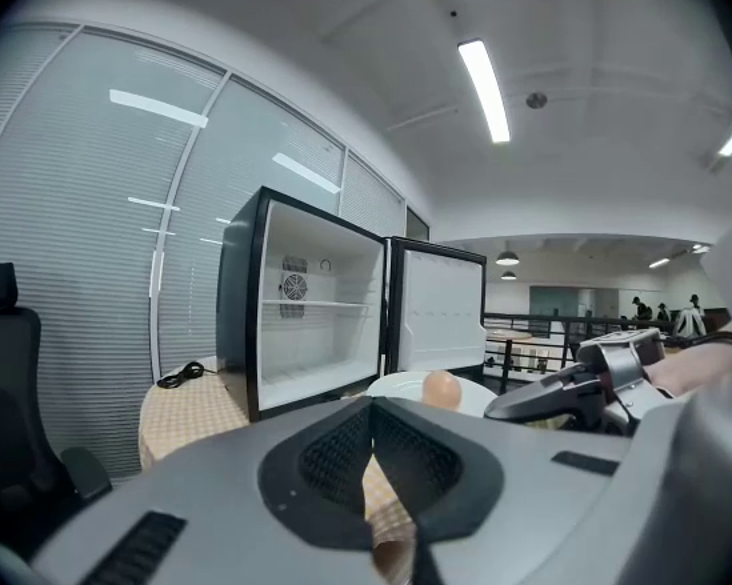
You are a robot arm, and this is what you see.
closer to camera: the surface at (226, 409) or the surface at (443, 307)? Format: JSON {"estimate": "surface at (226, 409)"}
How far into the scene is the egg at (440, 388), counting from the camera? I need it in centimeters. Round it. Format: JSON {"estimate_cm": 19}
What's the range from the camera to the surface at (523, 291)? I need it in centimeters. Round it. Format: JSON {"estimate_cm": 399}
How far from the camera would you say the surface at (199, 280) is? I need it in centimeters. Round it. Format: JSON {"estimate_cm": 81}
The surface at (275, 349) is how far from the egg at (440, 388)? I need it in centimeters. Round it. Format: JSON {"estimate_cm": 53}
How far does the surface at (275, 349) lie from the point of view of this shot? I need it in centimeters. Round it. Format: JSON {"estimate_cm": 57}
Less than 41 centimeters from the camera: is that where the surface at (370, 356) is? Format: JSON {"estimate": false}
Can you tell how far the surface at (199, 356) is from the camera? I need it in centimeters. Round it. Format: JSON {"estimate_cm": 79}
